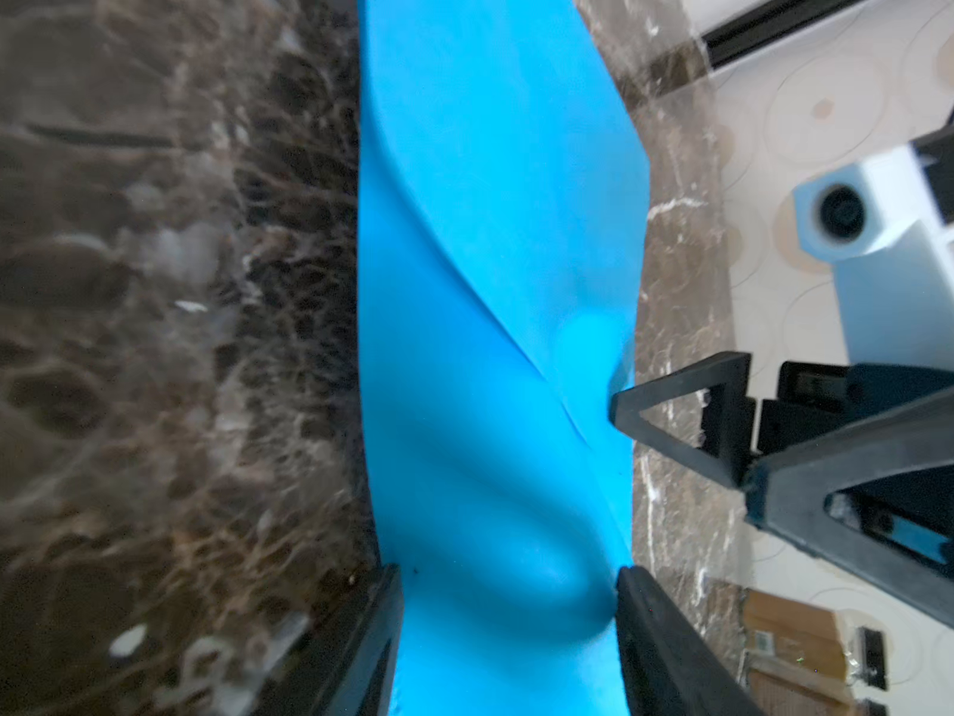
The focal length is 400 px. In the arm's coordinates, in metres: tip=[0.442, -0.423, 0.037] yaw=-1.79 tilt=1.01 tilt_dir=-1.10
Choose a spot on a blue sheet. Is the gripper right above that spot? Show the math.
Blue sheet: pixel (504, 167)
Spot straight below the gripper: (449, 564)
Gap right in the image ≈ 0.017 m
Gap up in the image ≈ 0.109 m
Image right, in the arm's axes = (cos(yaw), sin(yaw)) = (cos(-1.79), sin(-1.79)) = (-0.217, -0.976)
Image up, in the arm's axes = (-sin(yaw), cos(yaw)) = (0.976, -0.217)
Move = gap right · image right + gap up · image up = 0.017 · (-0.217, -0.976) + 0.109 · (0.976, -0.217) = (0.103, -0.040) m
Target = tip + move = (0.442, -0.423) + (0.103, -0.040) = (0.545, -0.463) m
Distance to move = √(0.103² + (-0.040)²) = 0.110 m
Lined up (within 0.02 m)? 0.110 ≥ 0.02, so no
